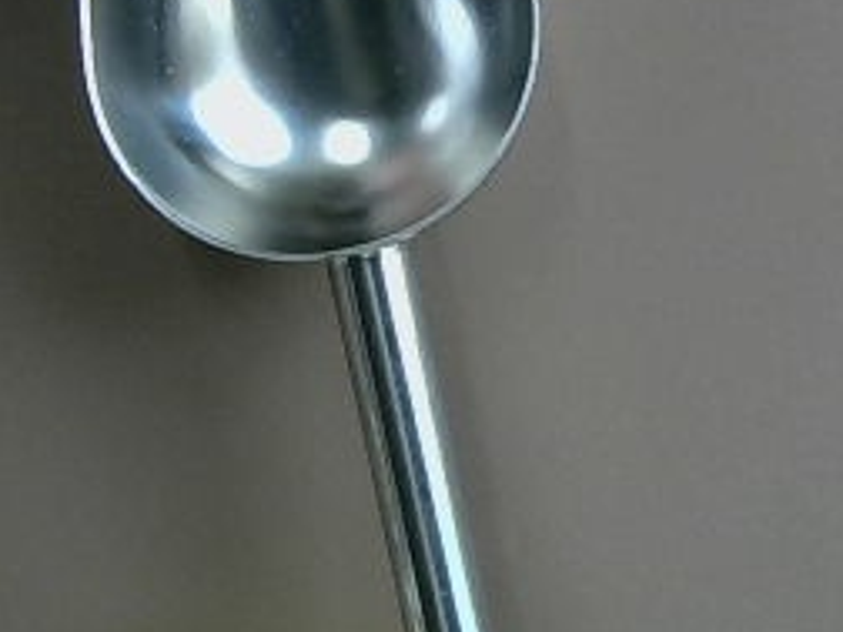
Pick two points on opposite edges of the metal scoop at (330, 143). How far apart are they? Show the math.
True size ≈ 8.3 cm
Edge pixels: (115, 153), (509, 136)
Size in the image = √((509 − 115)² + (153 − 136)²) = 394 px
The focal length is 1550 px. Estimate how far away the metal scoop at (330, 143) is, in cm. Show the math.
Distance from the camera = focal length × true size ÷ size in the image = 1550 × 8.3 ÷ 394 = 32.7 cm
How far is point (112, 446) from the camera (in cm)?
38.3
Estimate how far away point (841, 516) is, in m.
0.385
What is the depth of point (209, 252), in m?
0.375
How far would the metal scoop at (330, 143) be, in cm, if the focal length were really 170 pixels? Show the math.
Distance from the camera = focal length × true size ÷ size in the image = 170 × 8.3 ÷ 394 = 3.6 cm
